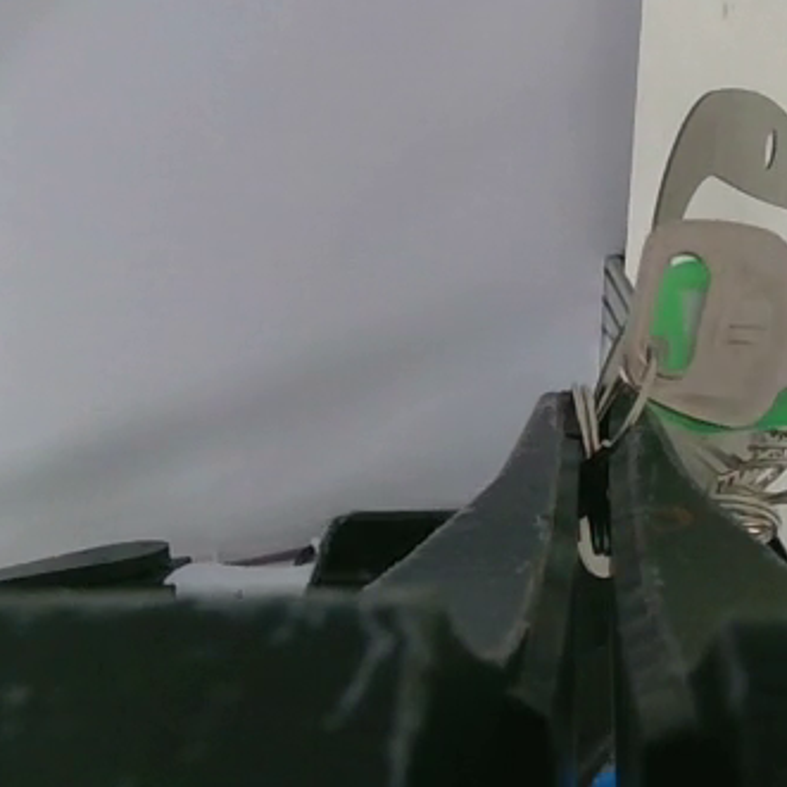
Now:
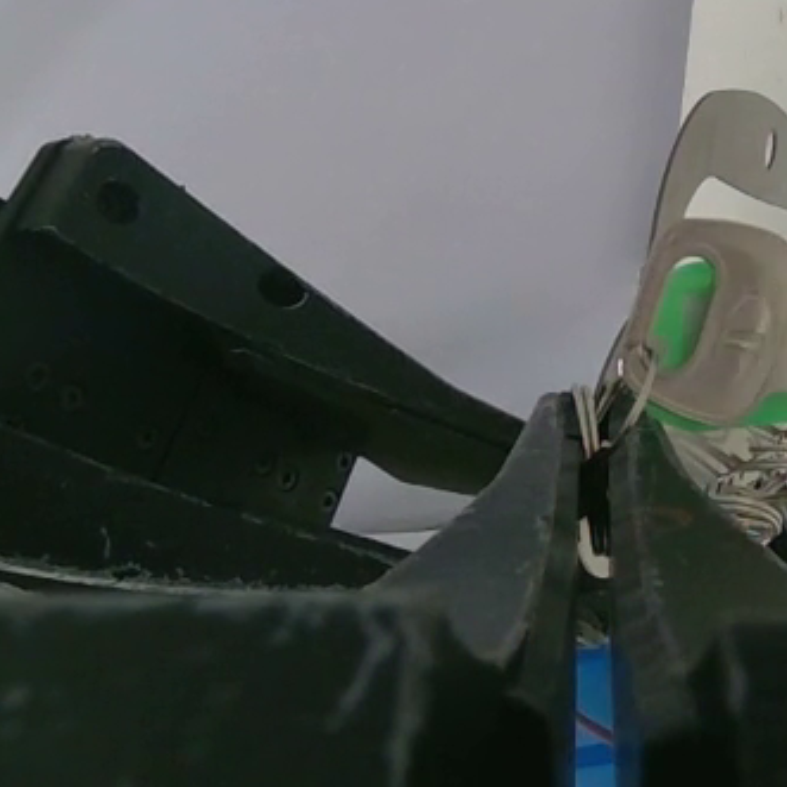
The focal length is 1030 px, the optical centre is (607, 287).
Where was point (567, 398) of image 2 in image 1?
on the gripper
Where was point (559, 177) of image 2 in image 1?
[518, 172]
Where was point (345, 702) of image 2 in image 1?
on the gripper
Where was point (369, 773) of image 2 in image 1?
on the gripper
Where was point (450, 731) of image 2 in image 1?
on the gripper
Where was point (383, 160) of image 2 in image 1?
[338, 162]
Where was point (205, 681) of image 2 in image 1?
on the gripper
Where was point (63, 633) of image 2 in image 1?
on the gripper
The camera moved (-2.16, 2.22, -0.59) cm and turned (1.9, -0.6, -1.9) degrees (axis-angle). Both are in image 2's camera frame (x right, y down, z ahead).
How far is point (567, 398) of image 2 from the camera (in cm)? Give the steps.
Match in image 1: it moves with the camera, so can't triangulate
Estimated depth ≈ 13.9 cm
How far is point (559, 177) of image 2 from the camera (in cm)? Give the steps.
Match in image 1: (518, 172)
Lens distortion: small
With the camera's turn undone = (518, 172) rotated by (-1.9, 0.6, 1.9) degrees = (532, 204)
Shift in x = 532 − 559 = -27 px
Pixels from centre = 532 − 607 = -75 px
Depth = (focal length × move right − pixels from centre × move ahead) / shift = (1030 × (-2.16) − (-75) × (-0.59)) / (-27) = (-2224.8 − 44.25) / (-27) = -2269.05 / (-27) = 84.0 cm
